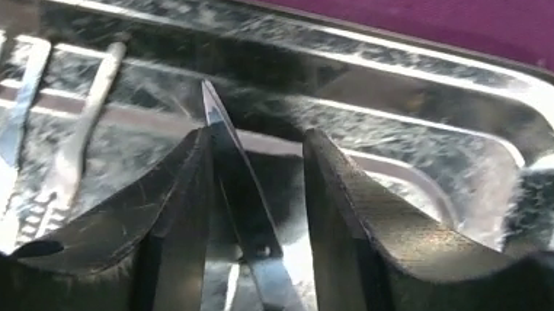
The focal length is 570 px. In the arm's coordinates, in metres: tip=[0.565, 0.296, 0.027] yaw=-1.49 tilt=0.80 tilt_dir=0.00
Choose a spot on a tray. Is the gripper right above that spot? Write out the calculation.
Tray: at (498, 146)
Spot straight below the gripper: (255, 139)
Offset right in the picture ≈ 0.069 m
Offset up in the picture ≈ -0.003 m
Picture right, in the arm's axes = (cos(yaw), sin(yaw)) = (cos(-1.49), sin(-1.49)) = (0.081, -0.997)
Picture up, in the arm's axes = (-sin(yaw), cos(yaw)) = (0.997, 0.081)
Move = offset right × picture right + offset up × picture up = 0.069 × (0.081, -0.997) + (-0.003) × (0.997, 0.081) = (0.003, -0.069) m
Goal = tip + move = (0.565, 0.296) + (0.003, -0.069) = (0.568, 0.227) m
Distance to move = √(0.003² + (-0.069)²) = 0.069 m
Lined up (within 0.02 m)? 0.069 ≥ 0.02, so no
